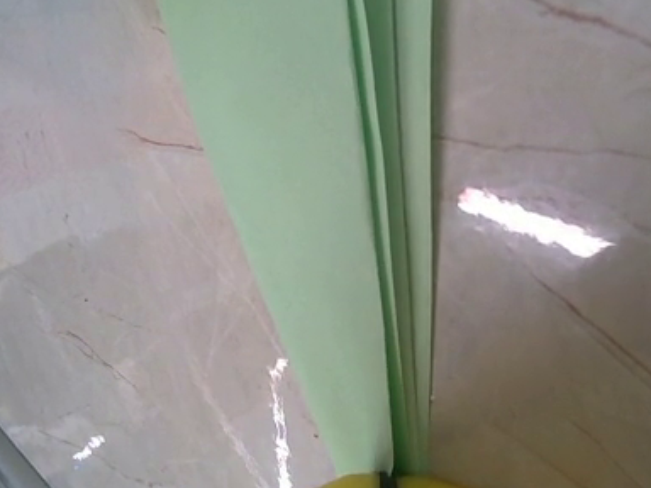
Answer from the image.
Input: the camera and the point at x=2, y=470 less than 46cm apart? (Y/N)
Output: Y
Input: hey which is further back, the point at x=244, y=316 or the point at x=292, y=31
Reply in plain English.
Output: The point at x=244, y=316 is the more distant one.
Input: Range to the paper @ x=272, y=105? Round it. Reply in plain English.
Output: 8cm or so.
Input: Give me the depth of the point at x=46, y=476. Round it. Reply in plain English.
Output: I'd say 24cm.
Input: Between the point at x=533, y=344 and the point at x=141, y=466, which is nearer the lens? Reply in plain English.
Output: The point at x=533, y=344 is closest.
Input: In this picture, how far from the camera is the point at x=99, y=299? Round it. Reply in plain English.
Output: Maybe 15cm.
